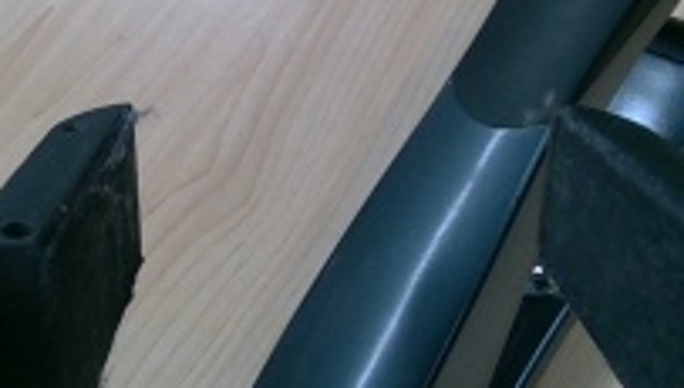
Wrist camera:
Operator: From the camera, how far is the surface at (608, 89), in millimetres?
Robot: 170 mm
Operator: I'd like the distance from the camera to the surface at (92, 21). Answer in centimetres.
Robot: 36.1 cm
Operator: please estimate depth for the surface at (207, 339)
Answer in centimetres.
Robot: 26.4 cm
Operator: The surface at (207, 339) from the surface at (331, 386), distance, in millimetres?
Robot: 123 mm
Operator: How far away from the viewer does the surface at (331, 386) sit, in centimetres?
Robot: 15.0 cm
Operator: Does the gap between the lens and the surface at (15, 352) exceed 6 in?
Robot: no
